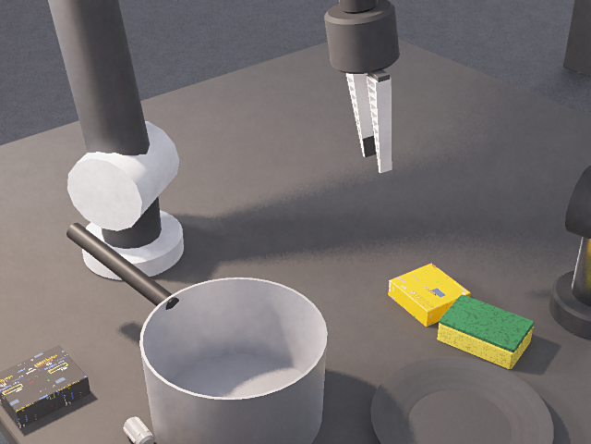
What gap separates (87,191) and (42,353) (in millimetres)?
228

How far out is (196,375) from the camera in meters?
1.062

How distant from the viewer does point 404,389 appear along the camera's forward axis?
103.2cm

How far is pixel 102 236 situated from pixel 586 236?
64.4 centimetres

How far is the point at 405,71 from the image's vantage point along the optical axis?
1824 mm

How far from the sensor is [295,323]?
1038 millimetres

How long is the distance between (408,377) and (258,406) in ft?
0.766

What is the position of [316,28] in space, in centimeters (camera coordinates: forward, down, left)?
(419.8, -91.1, -9.8)

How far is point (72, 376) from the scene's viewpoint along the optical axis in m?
1.025

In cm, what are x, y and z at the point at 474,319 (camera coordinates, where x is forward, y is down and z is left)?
(110.4, 12.1, -22.1)

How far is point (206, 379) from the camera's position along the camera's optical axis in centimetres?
105.6

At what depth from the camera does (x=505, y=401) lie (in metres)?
1.020

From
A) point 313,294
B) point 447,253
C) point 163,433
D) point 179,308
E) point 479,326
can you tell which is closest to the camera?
point 163,433

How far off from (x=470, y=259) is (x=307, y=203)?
0.906 feet

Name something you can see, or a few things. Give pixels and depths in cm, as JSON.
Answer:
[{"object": "sponge", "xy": [485, 331], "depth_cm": 108.5}, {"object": "box", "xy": [426, 293], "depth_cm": 116.0}]

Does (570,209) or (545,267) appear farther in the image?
(545,267)

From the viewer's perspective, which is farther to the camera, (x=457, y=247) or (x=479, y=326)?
(x=457, y=247)

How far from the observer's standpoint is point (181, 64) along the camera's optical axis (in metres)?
3.837
